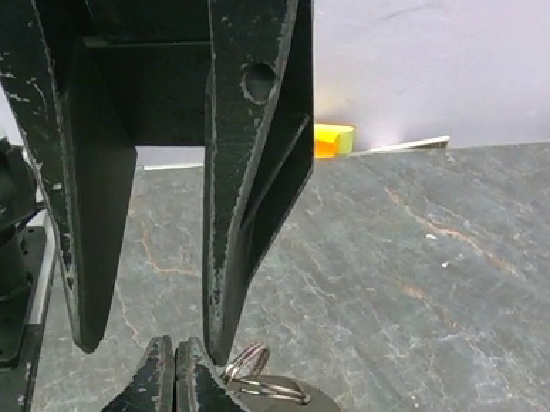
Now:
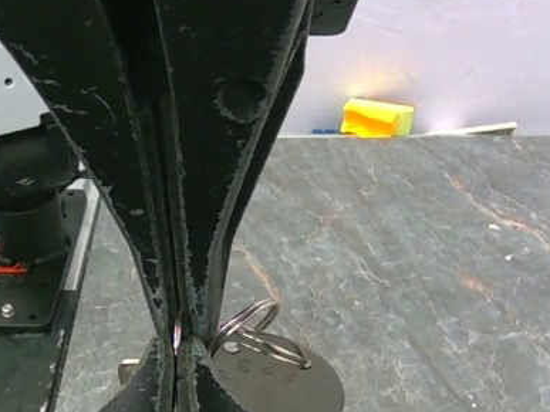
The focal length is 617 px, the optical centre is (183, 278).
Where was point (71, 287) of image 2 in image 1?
[36, 321]
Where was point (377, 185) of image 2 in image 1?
[321, 203]
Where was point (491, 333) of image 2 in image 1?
[430, 336]
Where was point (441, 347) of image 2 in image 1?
[385, 353]
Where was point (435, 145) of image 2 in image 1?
[375, 162]
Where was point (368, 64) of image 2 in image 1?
hidden
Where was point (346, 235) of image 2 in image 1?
[294, 253]
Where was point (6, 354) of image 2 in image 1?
out of view
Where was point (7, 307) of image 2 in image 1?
out of view
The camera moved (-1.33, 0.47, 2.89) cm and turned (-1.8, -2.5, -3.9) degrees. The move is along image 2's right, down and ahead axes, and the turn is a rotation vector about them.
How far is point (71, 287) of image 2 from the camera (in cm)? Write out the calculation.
In image 1: (36, 321)
Lens distortion: small
With the camera's turn undone = (36, 321) rotated by (1.8, 2.5, 3.9) degrees = (62, 292)
Parallax in x = 62 - 71 = -9 px, too small to triangulate
Depth ~ 52.5 cm
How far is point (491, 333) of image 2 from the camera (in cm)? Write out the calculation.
In image 1: (430, 336)
Lens distortion: small
With the camera's turn undone = (430, 336) rotated by (1.8, 2.5, 3.9) degrees = (457, 335)
Parallax in x = 457 - 491 = -34 px
Pixels from centre = 457 - 183 = 274 px
Depth = (focal length * move right - pixels from centre * move ahead) / parallax = (617 * (-1.33) - 274 * 2.89) / (-34) = (-820.61 - 791.86) / (-34) = -1612.47 / (-34) = 47.4 cm
